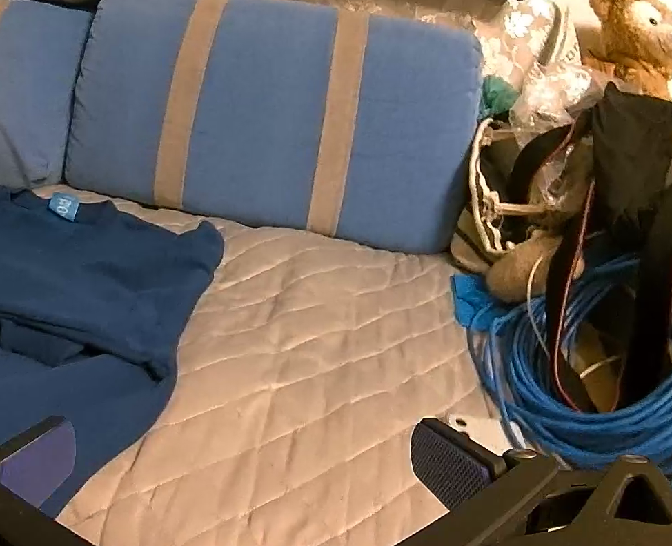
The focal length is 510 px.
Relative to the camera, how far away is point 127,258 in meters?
0.554

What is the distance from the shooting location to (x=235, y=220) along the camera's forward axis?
704mm

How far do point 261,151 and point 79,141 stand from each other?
0.917 ft

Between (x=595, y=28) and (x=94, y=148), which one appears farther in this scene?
(x=595, y=28)

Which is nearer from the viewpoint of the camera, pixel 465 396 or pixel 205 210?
pixel 465 396

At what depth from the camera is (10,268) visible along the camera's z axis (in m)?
0.443

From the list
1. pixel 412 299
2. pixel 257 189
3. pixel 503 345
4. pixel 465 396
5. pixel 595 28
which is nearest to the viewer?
pixel 465 396

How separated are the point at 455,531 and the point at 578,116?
66.4cm

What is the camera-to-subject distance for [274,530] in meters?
0.293

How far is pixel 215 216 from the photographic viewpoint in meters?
0.707

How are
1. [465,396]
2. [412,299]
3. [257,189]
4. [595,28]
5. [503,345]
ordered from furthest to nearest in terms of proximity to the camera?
[595,28], [257,189], [412,299], [503,345], [465,396]

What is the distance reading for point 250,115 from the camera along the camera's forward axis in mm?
667

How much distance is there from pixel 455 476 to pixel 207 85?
0.662 metres

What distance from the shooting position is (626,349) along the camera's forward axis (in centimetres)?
45.0

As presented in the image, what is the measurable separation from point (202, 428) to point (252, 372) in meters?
0.078

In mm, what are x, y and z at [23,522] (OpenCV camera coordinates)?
(-43, 36, 57)

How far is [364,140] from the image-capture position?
674 millimetres

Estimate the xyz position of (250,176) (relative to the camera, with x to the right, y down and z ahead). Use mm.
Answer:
(-114, -131, 684)

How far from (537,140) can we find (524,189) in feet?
0.224

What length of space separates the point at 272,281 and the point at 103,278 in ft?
0.604

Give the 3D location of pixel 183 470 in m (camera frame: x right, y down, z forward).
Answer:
(-0.097, 0.131, 0.313)

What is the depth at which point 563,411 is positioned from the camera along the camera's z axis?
16.15 inches

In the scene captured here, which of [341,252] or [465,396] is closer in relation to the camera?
[465,396]
